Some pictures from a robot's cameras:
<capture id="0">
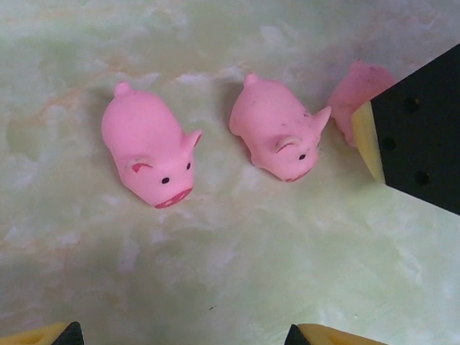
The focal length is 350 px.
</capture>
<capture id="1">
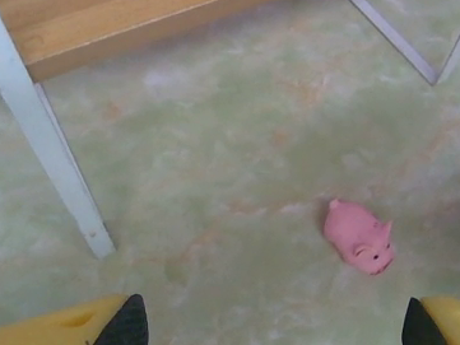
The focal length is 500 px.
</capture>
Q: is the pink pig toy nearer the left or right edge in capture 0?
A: Left.
